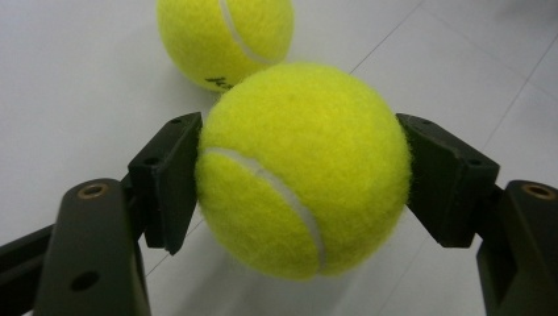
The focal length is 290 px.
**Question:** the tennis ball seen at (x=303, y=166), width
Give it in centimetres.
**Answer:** 6.7

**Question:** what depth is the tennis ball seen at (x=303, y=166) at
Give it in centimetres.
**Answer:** 7.5

